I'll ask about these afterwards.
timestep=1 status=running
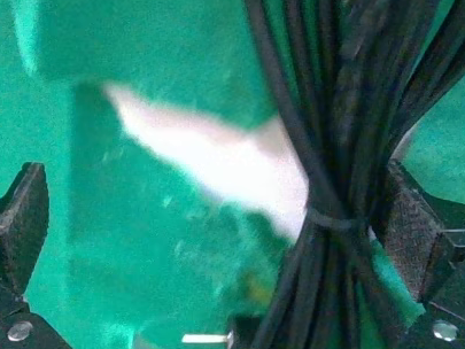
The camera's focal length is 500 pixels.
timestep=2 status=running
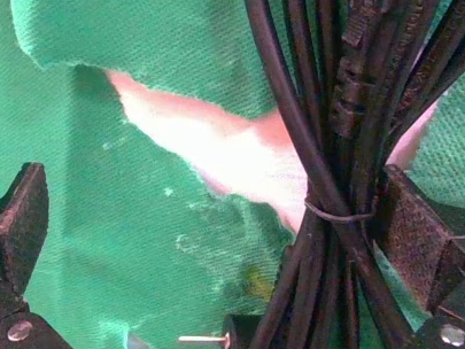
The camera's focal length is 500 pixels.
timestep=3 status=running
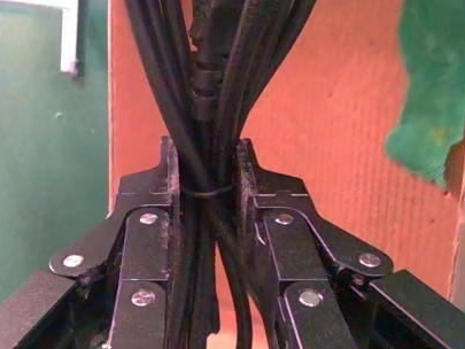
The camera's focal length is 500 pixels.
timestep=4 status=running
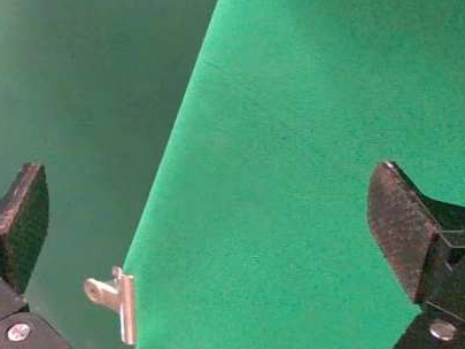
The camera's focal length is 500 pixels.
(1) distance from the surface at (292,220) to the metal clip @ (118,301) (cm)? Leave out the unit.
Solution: 24.2
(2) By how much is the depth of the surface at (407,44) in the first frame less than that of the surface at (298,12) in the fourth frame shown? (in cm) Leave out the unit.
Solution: 13.2
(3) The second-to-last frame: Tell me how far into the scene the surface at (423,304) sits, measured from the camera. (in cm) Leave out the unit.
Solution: 10.1
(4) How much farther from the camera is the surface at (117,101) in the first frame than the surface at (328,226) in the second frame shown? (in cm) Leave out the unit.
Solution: 3.4
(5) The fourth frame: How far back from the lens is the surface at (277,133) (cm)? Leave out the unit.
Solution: 30.4
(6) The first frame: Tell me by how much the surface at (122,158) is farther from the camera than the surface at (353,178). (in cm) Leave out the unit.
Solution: 4.6
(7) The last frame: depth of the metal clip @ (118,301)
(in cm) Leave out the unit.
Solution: 48.3
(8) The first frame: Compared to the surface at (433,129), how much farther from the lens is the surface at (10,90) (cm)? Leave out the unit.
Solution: 3.8
